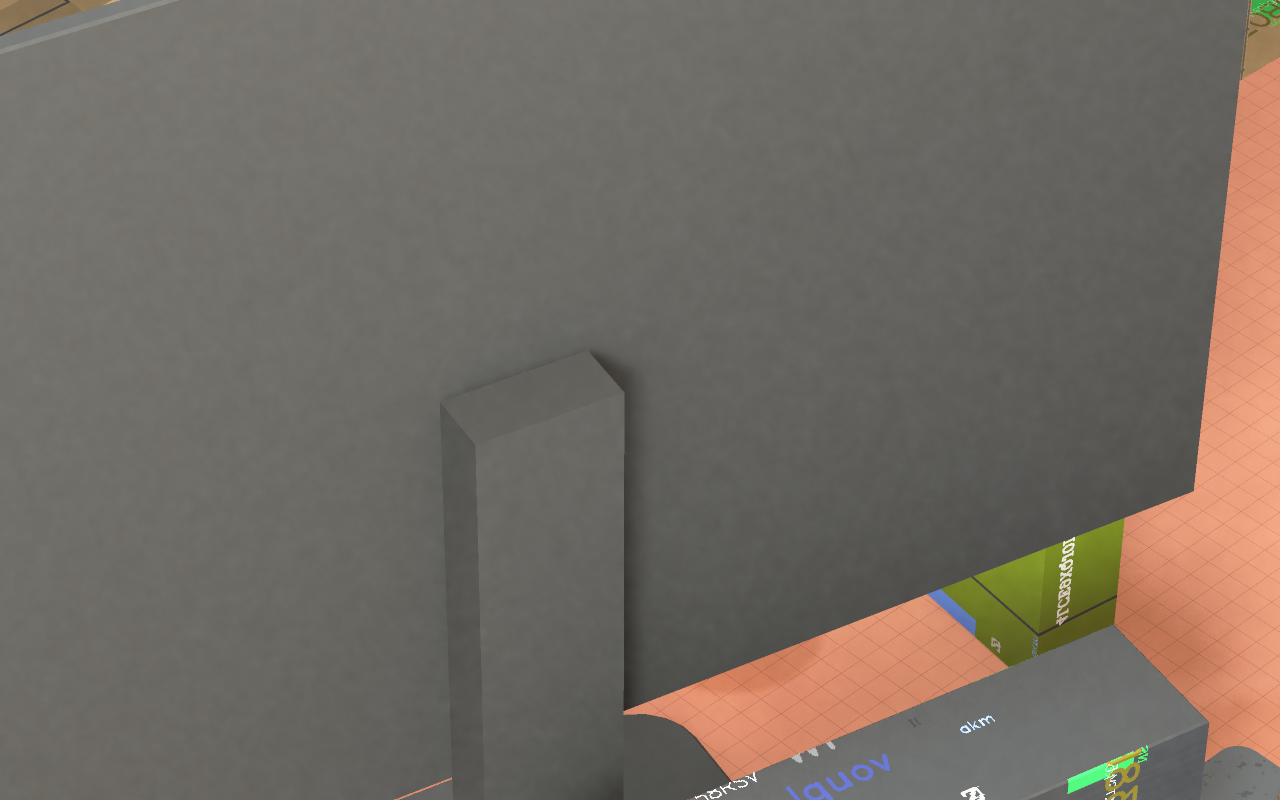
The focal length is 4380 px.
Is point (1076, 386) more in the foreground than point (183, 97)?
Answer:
Nope
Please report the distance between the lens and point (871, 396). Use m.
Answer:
Approx. 1.54 meters
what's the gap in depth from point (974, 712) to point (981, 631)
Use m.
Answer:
Approx. 0.26 meters
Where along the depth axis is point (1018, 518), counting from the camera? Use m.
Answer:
Approx. 1.62 meters
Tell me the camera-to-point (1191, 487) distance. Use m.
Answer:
Approx. 1.66 meters
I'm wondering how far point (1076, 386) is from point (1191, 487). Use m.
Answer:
Approx. 0.09 meters
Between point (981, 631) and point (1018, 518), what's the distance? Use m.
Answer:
Approx. 0.14 meters
